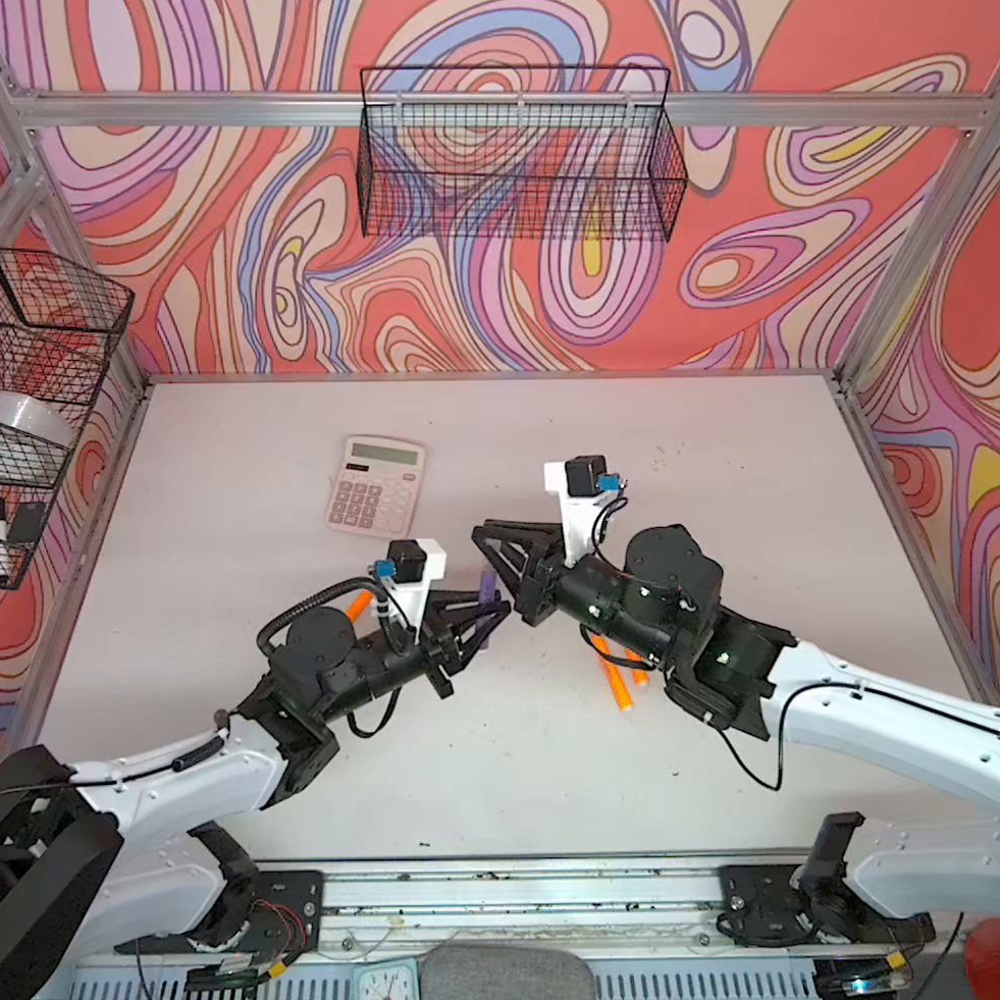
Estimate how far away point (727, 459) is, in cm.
113.5
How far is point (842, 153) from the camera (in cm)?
101.0
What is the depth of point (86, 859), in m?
0.420
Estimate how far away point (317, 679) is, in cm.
61.8
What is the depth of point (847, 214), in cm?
108.1
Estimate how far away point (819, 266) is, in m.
1.144
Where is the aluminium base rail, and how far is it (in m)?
(627, 907), 0.760 m
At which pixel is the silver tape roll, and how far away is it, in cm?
(37, 419), 74.6 cm
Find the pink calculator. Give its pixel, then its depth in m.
(373, 490), 1.063 m
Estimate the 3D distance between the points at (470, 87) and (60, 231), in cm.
59.1
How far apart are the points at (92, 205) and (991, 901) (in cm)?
120.6
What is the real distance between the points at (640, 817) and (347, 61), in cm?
93.7
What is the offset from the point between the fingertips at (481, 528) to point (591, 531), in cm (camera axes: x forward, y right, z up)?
-5.9, 9.5, 0.4
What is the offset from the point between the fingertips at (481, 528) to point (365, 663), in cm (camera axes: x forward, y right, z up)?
-4.0, -10.6, -11.8
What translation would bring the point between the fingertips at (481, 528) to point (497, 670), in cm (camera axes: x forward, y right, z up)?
19.9, 2.5, -19.5
